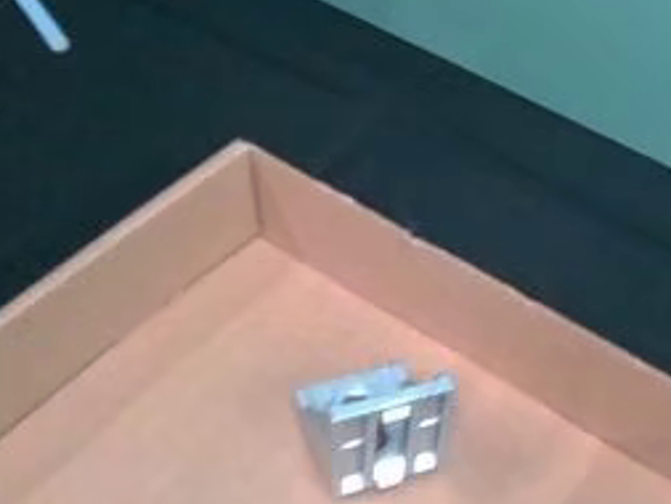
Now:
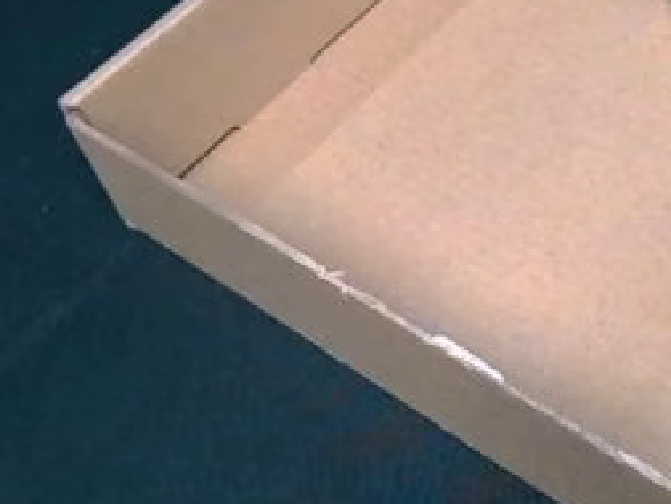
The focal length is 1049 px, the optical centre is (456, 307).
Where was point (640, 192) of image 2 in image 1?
out of view
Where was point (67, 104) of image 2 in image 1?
out of view
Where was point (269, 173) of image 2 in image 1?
out of view
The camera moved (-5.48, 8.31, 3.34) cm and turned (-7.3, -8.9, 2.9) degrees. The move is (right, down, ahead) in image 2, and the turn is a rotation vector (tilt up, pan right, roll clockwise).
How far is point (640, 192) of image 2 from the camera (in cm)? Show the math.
Match in image 1: out of view, so can't triangulate
Depth ≈ 25.5 cm
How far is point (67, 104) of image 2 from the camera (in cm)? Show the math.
Match in image 1: out of view, so can't triangulate
Depth ≈ 22.8 cm
